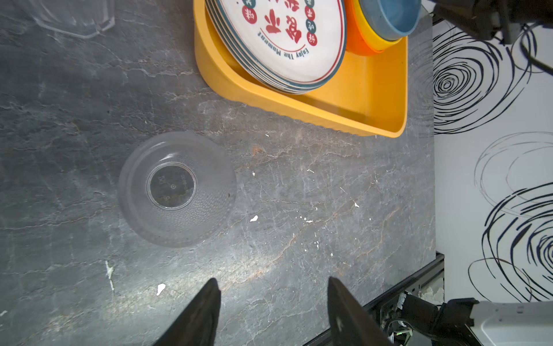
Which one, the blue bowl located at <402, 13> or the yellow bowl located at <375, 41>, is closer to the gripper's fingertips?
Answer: the yellow bowl
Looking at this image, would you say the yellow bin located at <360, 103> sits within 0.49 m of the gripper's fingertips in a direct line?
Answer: yep
